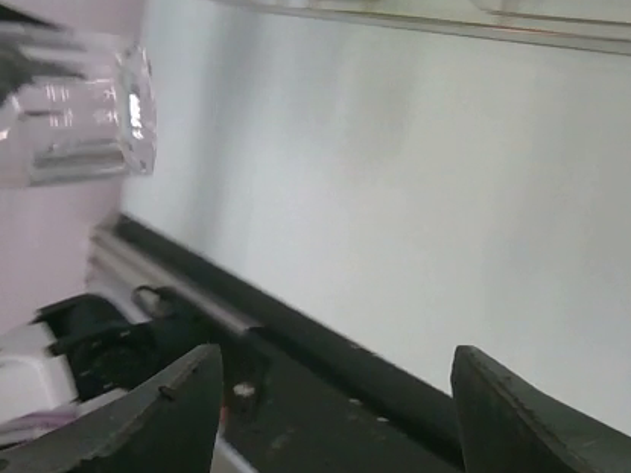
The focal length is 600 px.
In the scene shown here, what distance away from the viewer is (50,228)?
780 mm

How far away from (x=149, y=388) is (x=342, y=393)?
13.92 inches

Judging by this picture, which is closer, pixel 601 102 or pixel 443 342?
pixel 601 102

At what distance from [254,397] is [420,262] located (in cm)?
21.8

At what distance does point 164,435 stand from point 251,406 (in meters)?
0.444

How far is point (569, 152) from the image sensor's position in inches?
12.75

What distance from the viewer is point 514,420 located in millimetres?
95

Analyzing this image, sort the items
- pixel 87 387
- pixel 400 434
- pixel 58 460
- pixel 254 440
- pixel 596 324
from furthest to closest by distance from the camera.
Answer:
pixel 254 440
pixel 87 387
pixel 400 434
pixel 596 324
pixel 58 460

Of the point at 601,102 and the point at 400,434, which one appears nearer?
the point at 601,102

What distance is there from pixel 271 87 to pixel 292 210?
0.368 feet

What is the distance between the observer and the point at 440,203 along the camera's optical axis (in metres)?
0.389

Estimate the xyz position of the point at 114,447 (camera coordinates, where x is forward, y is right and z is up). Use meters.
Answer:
(0.083, -0.028, -0.030)

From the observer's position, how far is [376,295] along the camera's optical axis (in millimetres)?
430

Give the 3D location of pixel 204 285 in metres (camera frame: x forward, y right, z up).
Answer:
(0.618, -0.114, -0.051)

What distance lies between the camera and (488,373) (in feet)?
0.381

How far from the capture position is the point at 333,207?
0.467 meters

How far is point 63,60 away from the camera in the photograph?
0.239 m

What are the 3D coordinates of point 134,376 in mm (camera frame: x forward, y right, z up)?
(506, -154, -120)

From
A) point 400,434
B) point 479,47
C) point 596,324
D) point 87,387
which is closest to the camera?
point 596,324

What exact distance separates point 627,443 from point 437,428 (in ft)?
1.064

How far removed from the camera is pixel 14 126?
226 millimetres

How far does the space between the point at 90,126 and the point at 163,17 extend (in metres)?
0.488

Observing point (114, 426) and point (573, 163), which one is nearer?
point (114, 426)
